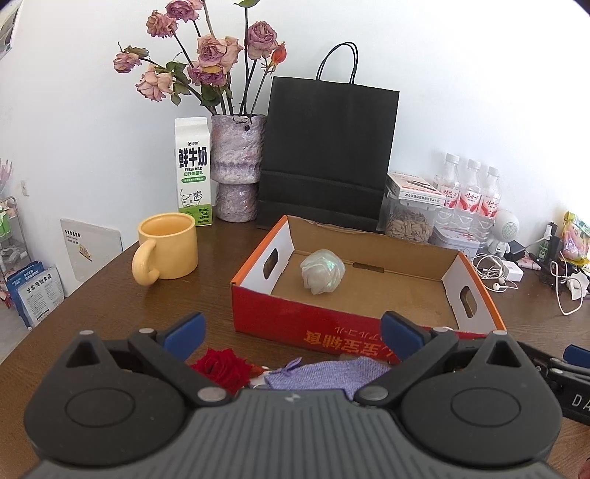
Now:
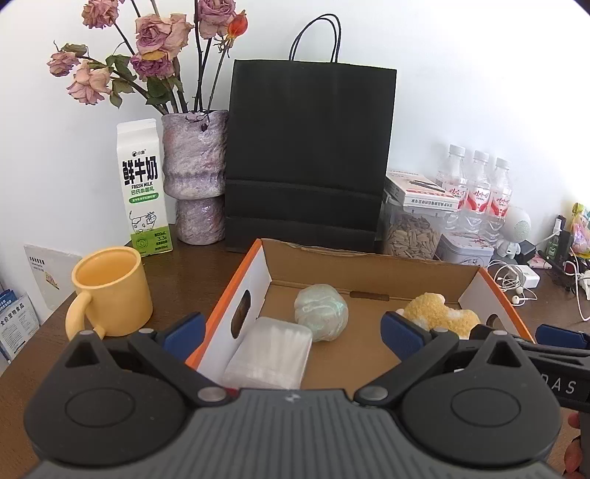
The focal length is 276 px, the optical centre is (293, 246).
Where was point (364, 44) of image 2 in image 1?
[378, 66]
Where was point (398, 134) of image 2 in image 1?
[403, 143]
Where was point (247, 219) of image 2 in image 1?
[276, 203]
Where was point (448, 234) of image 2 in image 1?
[441, 227]
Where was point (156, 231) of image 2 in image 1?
[201, 207]
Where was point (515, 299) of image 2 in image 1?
[496, 285]
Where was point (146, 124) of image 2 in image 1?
[199, 121]
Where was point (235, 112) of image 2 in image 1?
[271, 118]
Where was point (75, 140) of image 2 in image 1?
[125, 128]
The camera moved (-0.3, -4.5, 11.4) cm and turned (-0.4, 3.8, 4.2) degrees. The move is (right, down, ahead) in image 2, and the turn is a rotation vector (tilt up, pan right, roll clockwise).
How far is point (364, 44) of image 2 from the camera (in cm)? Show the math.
Same point in image 1: (378, 66)
Lens distortion: too large to triangulate
Depth by eye ≈ 39.9 cm
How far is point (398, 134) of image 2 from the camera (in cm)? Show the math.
Same point in image 1: (403, 143)
Lens distortion: too large to triangulate
Depth by eye ≈ 47.0 cm
